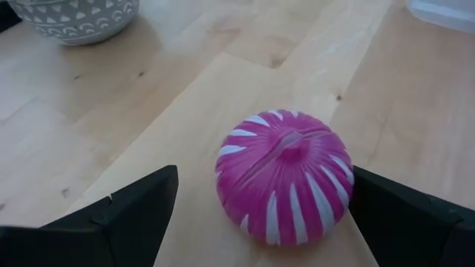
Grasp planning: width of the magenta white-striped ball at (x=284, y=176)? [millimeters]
50 millimeters
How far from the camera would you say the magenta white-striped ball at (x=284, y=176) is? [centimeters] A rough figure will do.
8 centimeters
